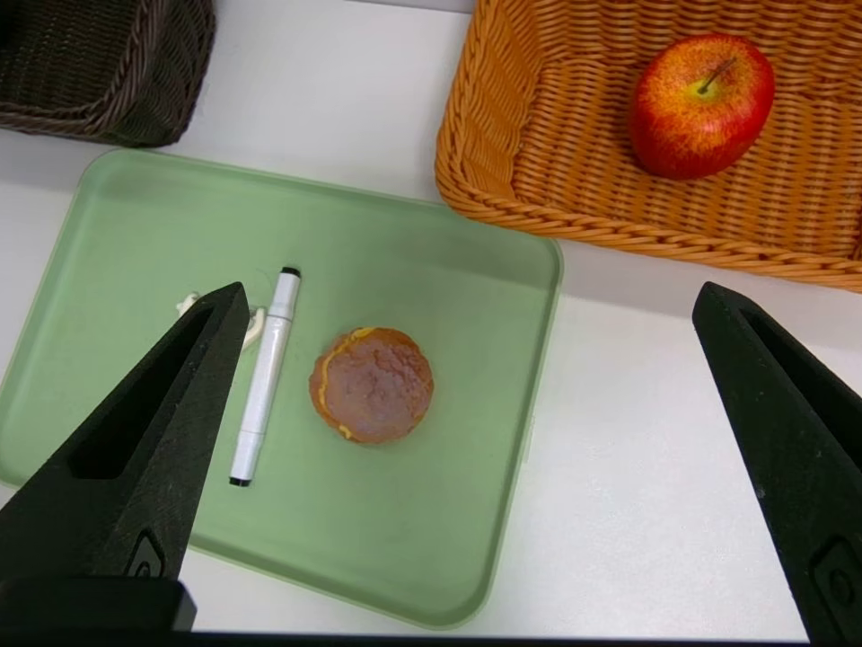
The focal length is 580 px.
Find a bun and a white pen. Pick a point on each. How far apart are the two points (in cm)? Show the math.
Bun: at (371, 385), depth ≈ 34.4 cm
White pen: at (266, 376), depth ≈ 40.2 cm
Difference across the image ≈ 7.7 cm
Depth difference = 40.2 − 34.4 = 5.8 cm
Straight-line distance = √(difference across the image² + depth difference²) = √(7.7² + 5.8²) = 9.6 cm
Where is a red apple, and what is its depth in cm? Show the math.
Position in the image: (699, 104)
Opposite edges: (635, 90), (765, 123)
Span in pixels = √((765 − 635)² + (123 − 90)²) = 134 px
Actual span ≈ 7.3 cm
Depth = focal length × actual span / span in pixels = 580 × 7.3 / 134 = 31.6 cm
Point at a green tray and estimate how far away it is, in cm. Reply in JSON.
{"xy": [396, 540], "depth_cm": 37.6}
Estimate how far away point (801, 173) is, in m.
0.378
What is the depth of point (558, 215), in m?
0.317
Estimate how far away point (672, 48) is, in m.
0.337
